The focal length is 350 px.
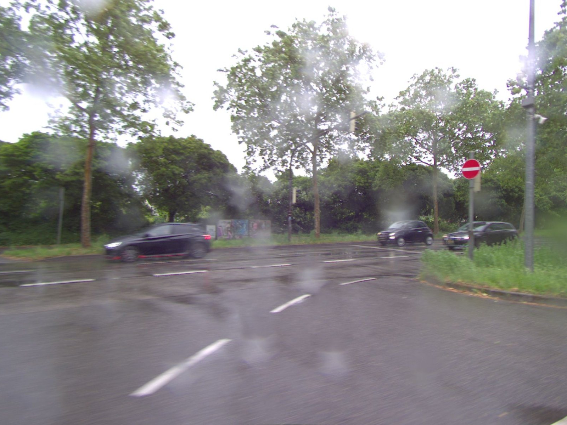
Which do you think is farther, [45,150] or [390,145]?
[390,145]

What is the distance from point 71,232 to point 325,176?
1888cm

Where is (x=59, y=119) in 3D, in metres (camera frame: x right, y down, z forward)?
(-10.20, -4.06, 16.27)

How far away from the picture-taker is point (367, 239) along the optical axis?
72.3ft

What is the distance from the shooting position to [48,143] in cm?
1947

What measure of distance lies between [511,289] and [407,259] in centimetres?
607

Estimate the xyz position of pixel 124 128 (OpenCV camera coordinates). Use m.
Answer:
(-8.67, -4.44, 19.40)

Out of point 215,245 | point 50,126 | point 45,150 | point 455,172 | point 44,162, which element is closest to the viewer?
point 455,172

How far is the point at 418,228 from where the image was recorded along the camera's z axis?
36.7 feet

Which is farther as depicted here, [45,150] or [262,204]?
[262,204]

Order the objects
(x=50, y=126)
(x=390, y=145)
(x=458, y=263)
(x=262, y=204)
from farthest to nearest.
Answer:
1. (x=262, y=204)
2. (x=390, y=145)
3. (x=50, y=126)
4. (x=458, y=263)

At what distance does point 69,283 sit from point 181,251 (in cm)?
1015

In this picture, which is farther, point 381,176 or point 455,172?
point 381,176

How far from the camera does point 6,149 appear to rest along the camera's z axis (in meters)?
19.2

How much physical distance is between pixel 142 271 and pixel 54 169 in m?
11.3

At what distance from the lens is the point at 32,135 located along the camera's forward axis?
794 inches

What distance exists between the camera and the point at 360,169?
31056 mm

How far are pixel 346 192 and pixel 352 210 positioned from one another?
1829 millimetres

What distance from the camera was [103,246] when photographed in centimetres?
1597

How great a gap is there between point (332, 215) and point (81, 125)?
66.2 feet

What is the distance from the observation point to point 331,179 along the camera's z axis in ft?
95.7

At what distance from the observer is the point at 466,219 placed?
46243mm

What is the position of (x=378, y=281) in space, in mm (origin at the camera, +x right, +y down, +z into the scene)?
(2261, 1573, 8192)
